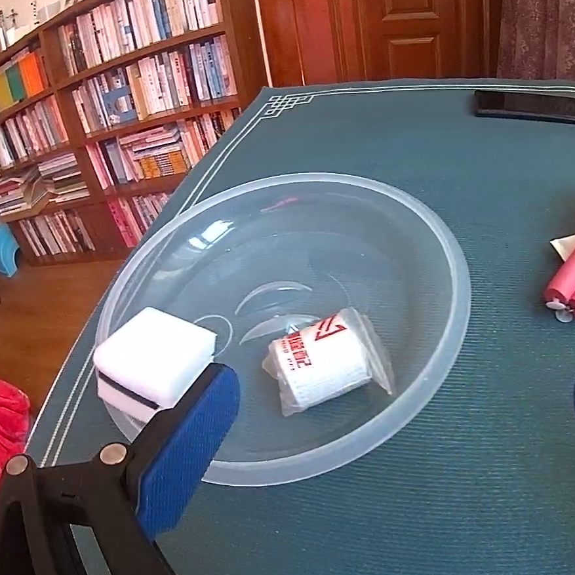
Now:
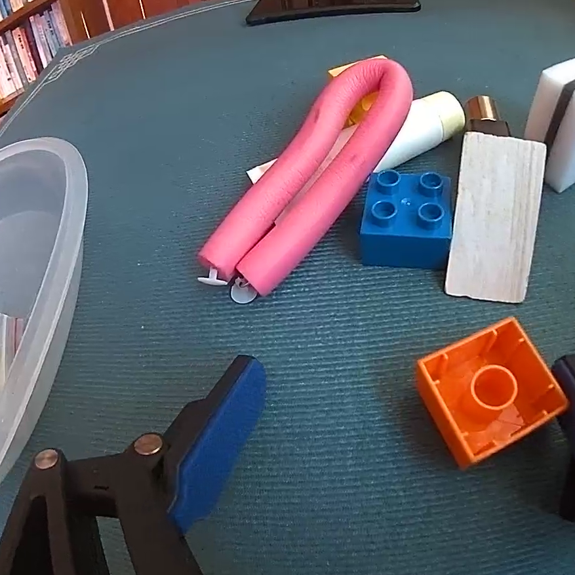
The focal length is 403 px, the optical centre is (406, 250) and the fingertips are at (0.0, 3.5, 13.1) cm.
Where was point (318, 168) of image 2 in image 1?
out of view
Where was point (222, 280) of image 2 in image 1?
[564, 306]
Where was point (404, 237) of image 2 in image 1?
out of view
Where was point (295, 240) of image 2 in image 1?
out of view
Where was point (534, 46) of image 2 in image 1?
out of view
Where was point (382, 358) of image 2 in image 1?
out of view
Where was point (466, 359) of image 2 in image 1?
out of view
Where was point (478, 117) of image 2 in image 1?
out of view
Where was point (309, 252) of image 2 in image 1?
out of view
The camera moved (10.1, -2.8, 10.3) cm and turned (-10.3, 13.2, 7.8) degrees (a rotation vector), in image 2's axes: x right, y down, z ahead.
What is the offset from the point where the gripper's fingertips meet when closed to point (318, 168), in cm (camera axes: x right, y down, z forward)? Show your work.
In image 1: out of view, so can't triangulate
Depth by eye ≈ 15.2 cm
Right of the camera = (x - centre x) × depth / focal length = (318 - 406) × 15.2 / 403 = -3.3 cm
Down from the camera = (y - centre y) × depth / focal length = (168 - 250) × 15.2 / 403 = -3.1 cm
From the fingertips = (right, down, depth) - fingertips = (-3.3, -3.1, 15.2) - (0.0, 3.5, 13.1) = (-3.3, -6.6, 2.1) cm
Is that point where the fingertips would close? no
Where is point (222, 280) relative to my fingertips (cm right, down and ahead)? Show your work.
In image 1: (564, 306)
Lens distortion: too large to triangulate
Depth by eye ≈ 12.8 cm
Right of the camera ≈ -6.3 cm
Down from the camera ≈ 1.0 cm
From the fingertips = (right, down, depth) - fingertips = (-6.3, 1.0, 12.8) - (0.0, 3.5, 13.1) = (-6.3, -2.5, -0.3) cm
Is that point where the fingertips would close? no
